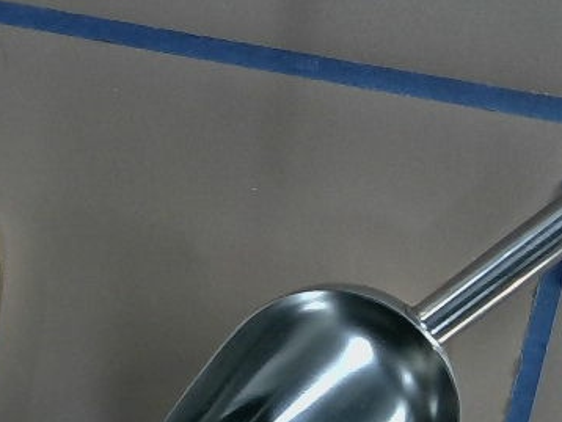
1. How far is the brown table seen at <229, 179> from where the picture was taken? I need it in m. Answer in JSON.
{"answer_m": 0.327}
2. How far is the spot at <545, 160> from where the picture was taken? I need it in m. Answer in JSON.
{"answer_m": 0.314}
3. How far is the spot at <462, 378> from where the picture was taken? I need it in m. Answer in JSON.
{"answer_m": 0.320}
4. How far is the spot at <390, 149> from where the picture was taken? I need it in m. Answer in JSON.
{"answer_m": 0.320}
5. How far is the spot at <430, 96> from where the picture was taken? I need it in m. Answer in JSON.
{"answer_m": 0.317}
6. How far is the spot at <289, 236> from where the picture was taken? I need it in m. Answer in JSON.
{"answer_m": 0.325}
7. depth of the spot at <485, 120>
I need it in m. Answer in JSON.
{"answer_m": 0.315}
